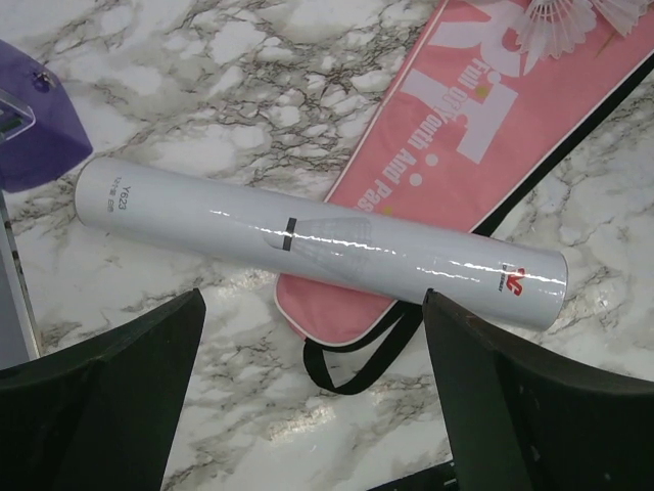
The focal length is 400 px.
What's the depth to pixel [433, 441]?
Somewhere near 14.4 in.
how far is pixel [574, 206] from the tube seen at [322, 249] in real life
Roughly 10.3 in.
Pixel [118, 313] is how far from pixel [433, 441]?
Looks like 12.5 in.
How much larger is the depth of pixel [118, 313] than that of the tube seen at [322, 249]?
by 2.9 in
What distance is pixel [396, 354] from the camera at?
That's 14.5 in.
